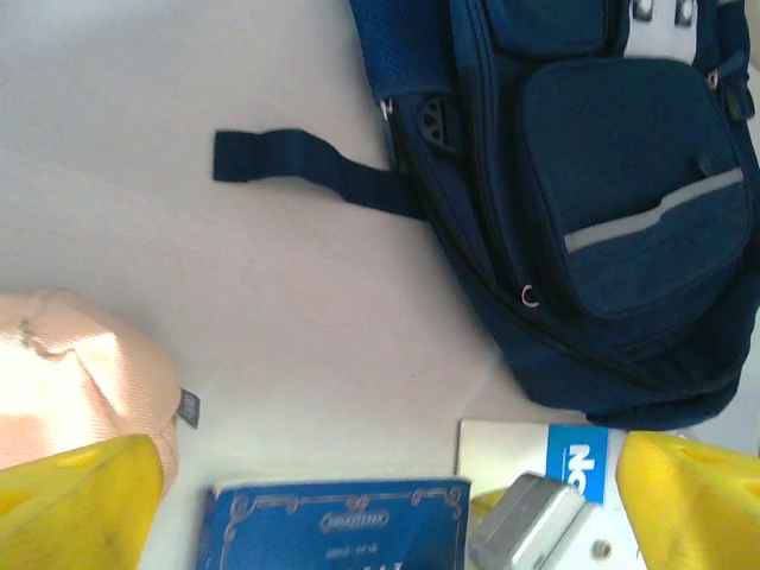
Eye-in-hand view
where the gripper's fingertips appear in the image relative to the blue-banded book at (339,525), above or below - Above.
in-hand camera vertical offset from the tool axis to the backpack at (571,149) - Up: 2.1 centimetres.
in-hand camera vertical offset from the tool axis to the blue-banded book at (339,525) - Down: 13.6 centimetres.
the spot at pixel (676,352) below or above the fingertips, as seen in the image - Above.
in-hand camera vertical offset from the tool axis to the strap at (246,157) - Up: 2.5 centimetres.
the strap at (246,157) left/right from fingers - Left: 7.0 centimetres.
